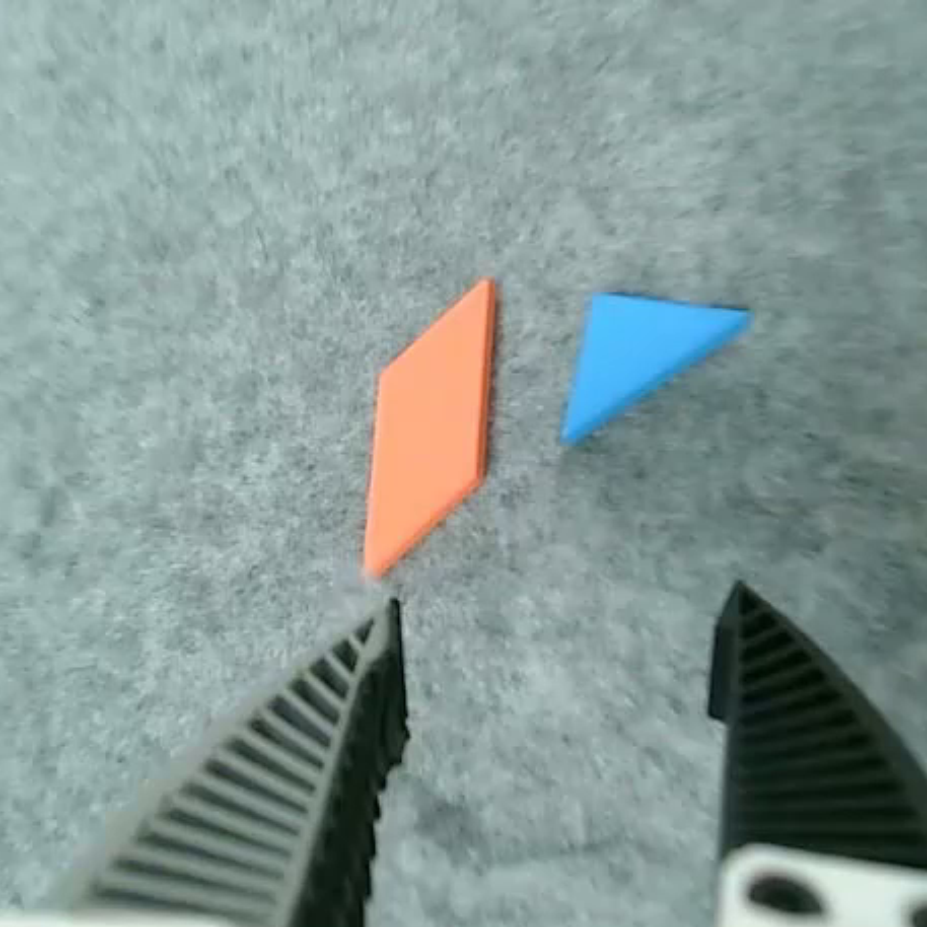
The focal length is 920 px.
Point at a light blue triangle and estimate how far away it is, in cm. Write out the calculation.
Position in the image: (637, 355)
Opposite edges: (600, 292), (661, 384)
Size in the image = sqrt((661 - 600)**2 + (384 - 292)**2) = 110 px
True size ~ 2.6 cm
Depth = focal length * true size / size in the image = 920 * 2.6 / 110 = 21.7 cm
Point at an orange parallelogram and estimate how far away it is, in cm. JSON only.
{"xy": [431, 426], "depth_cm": 21.2}
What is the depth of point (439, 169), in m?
0.226
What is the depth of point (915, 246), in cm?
19.8
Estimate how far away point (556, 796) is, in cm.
19.6
